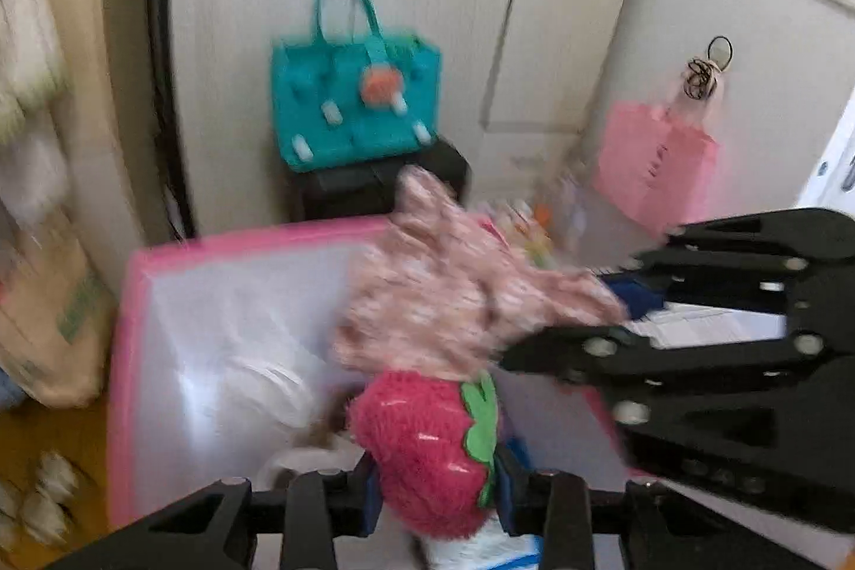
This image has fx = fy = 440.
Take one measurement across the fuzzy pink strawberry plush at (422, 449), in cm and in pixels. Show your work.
Actual size: about 5.8 cm
Endpoints: (391, 371), (458, 537)
Apparent size = sqrt((458 - 391)^2 + (537 - 371)^2) = 179 px
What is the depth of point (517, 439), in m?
0.274
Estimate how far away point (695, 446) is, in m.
0.081
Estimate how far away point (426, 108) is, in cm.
71.3
